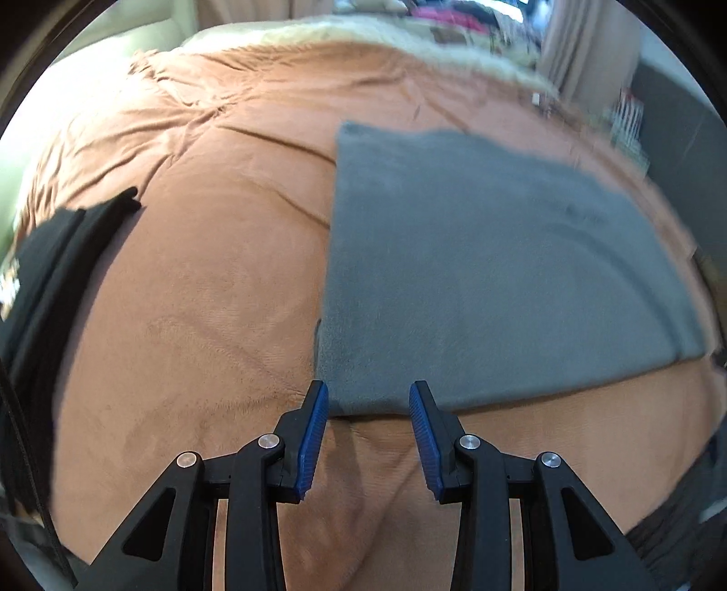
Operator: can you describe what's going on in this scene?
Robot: a two-fingered gripper is reaching over a bed with a peachy orange cover. a folded grey cloth is laid out in front of it, and some dark fabric sits off to the left. there are curtains and some blurry clutter in the background.
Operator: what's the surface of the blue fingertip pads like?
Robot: they have fine ridges running across them.
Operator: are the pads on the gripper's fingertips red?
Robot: no, they're blue
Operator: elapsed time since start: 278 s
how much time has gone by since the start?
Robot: 278 seconds have gone by since the start.
Operator: Looking at this photo, what's the depth of the orange bedspread @ (191, 291)? Give it in meters.
Robot: approximately 0.164 m
